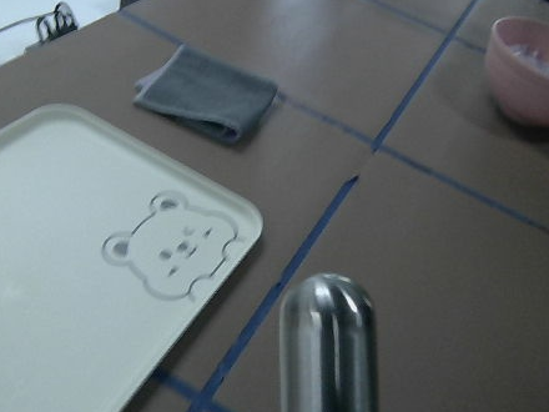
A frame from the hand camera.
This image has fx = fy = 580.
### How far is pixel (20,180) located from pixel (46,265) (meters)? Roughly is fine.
0.11

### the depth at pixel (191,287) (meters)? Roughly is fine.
0.50

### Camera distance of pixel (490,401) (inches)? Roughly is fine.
19

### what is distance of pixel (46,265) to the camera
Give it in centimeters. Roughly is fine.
48

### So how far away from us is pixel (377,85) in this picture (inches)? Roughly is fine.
33

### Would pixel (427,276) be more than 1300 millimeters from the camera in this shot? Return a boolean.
False

